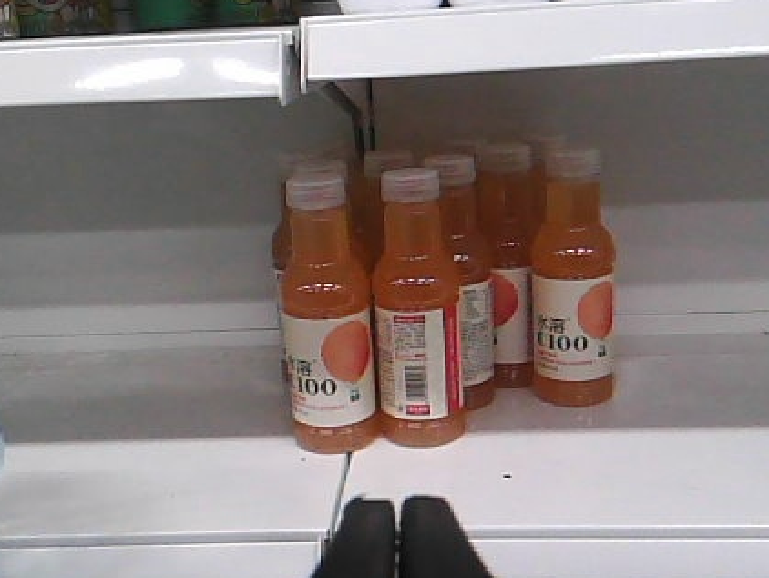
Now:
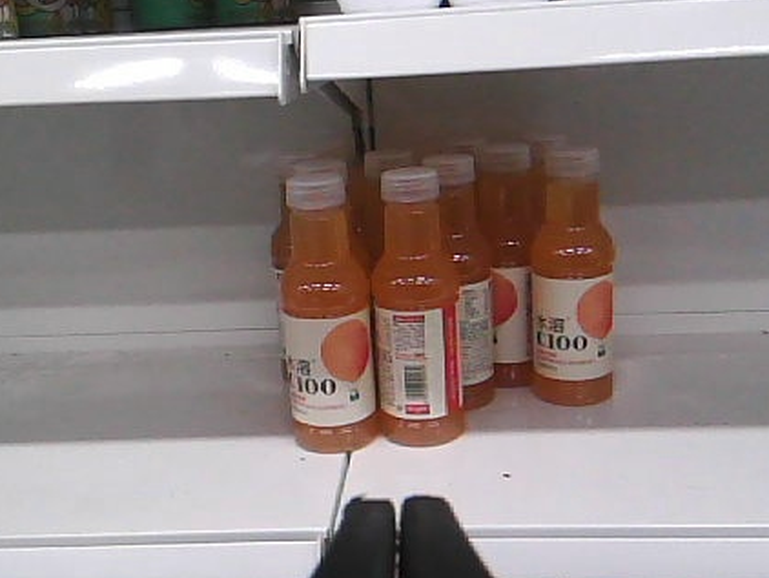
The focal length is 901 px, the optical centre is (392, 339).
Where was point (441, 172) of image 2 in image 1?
[442, 172]
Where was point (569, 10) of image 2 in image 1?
[570, 10]
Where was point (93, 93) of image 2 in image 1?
[94, 94]
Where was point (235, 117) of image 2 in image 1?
[236, 117]
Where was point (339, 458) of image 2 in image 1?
[340, 459]
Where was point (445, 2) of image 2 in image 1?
[446, 3]
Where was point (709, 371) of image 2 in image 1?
[710, 371]
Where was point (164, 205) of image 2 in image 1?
[164, 205]
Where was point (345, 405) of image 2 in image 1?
[345, 406]
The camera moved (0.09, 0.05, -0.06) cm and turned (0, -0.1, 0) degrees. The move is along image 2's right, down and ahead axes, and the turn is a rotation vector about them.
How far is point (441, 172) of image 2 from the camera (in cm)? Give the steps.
Same point in image 1: (442, 172)
Lens distortion: small
Without the rotation = (442, 172) rotated by (0, 0.1, 0) degrees = (444, 172)
Shift in x = 444 − 441 = 3 px, too small to triangulate
Depth ≈ 65.0 cm
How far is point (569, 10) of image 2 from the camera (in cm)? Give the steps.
Same point in image 1: (570, 10)
Lens distortion: small
Without the rotation = (570, 10) rotated by (0, 0.1, 0) degrees = (572, 10)
Shift in x = 572 − 569 = 3 px, too small to triangulate
Depth ≈ 42.8 cm
